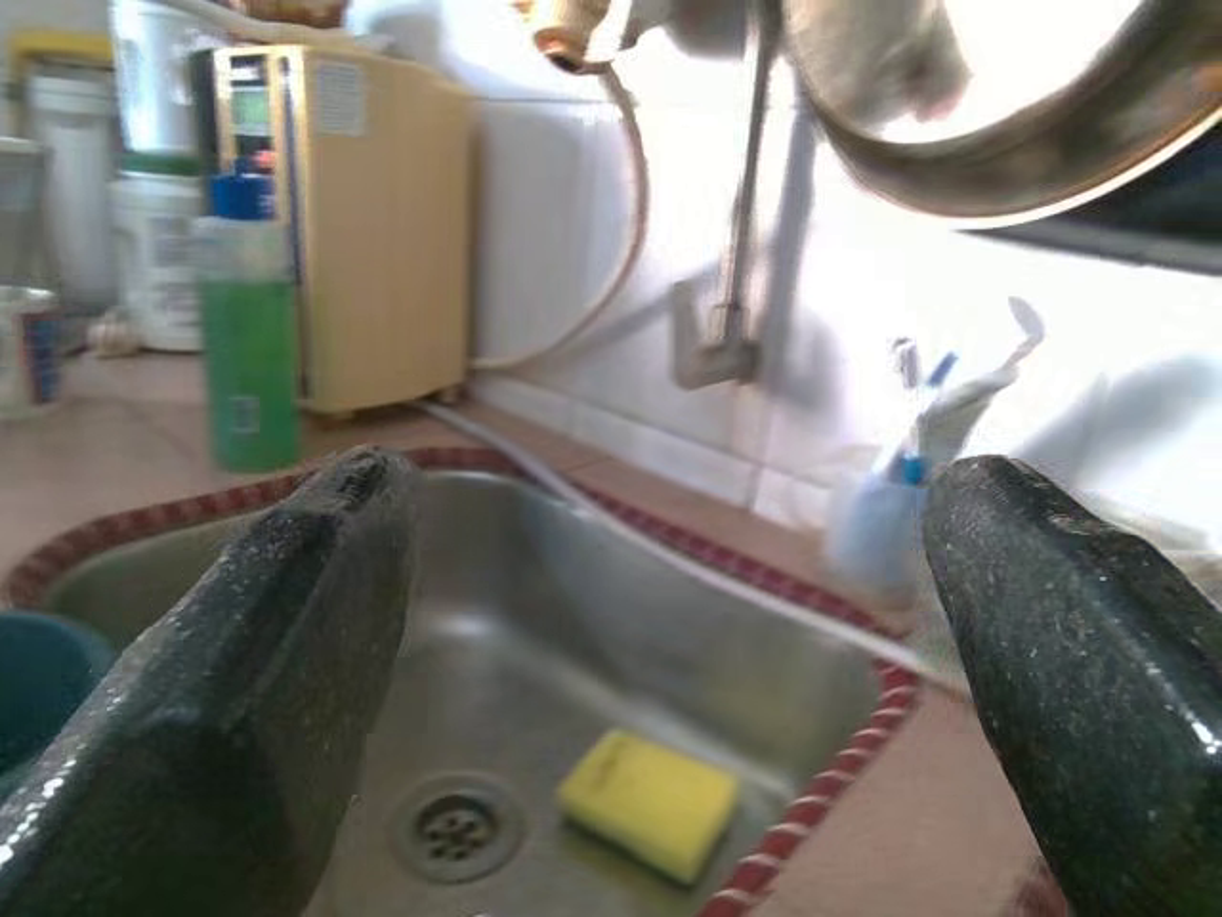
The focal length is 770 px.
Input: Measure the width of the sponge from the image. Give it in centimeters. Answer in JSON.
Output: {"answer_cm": 10.0}
